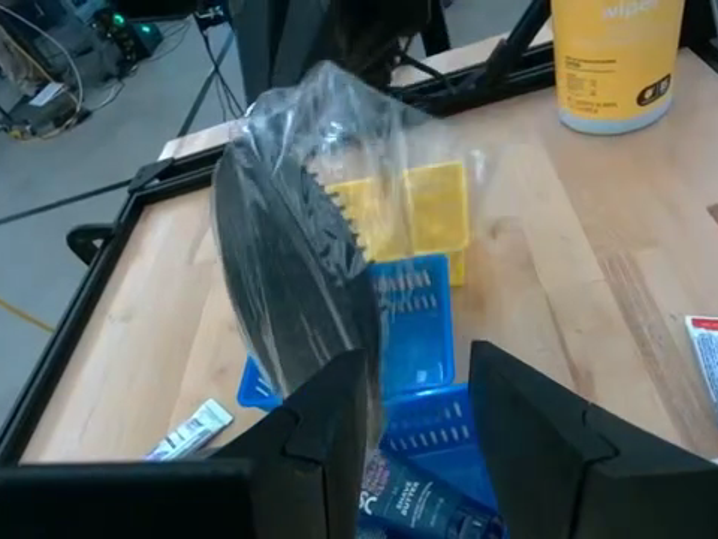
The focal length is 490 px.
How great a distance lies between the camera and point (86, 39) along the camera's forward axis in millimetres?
4325

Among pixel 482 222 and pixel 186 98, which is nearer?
pixel 482 222

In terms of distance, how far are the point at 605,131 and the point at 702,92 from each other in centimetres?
10.7

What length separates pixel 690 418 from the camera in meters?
0.284

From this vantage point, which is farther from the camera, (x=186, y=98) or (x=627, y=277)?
(x=186, y=98)

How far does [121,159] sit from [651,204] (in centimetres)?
331.6

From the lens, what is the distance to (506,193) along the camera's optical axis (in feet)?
1.542

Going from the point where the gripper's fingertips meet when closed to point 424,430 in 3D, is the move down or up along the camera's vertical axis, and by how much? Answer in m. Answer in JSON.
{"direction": "down", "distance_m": 0.083}

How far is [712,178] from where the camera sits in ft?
1.301

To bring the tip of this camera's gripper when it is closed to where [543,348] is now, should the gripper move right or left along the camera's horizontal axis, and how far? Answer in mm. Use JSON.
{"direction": "right", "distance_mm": 122}

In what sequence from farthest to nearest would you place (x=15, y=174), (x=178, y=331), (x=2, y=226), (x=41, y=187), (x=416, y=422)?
(x=15, y=174) > (x=41, y=187) > (x=2, y=226) > (x=178, y=331) > (x=416, y=422)

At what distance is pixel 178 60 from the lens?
13.686ft

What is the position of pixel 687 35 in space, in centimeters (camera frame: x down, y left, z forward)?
(-25.6, -35.8, 51.7)

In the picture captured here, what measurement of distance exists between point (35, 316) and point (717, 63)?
100.76 inches

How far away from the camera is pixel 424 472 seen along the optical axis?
0.270m

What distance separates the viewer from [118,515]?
0.121ft

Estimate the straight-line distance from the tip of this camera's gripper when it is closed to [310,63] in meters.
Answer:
0.084

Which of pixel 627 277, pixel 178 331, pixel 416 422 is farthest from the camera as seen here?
pixel 178 331

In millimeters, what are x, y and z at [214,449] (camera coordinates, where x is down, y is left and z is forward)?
(141, 113, 379)

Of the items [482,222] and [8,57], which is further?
[8,57]

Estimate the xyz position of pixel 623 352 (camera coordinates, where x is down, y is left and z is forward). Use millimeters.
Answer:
(57, -181, 325)

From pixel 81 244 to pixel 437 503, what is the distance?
591 mm

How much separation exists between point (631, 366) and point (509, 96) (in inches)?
14.83

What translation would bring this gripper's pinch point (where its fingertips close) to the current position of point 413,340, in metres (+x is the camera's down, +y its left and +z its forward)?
(0.037, -0.031, 0.277)

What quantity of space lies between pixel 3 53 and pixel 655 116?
17.065 ft

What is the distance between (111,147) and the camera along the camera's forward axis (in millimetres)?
3332

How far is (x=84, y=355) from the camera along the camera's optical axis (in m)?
0.520
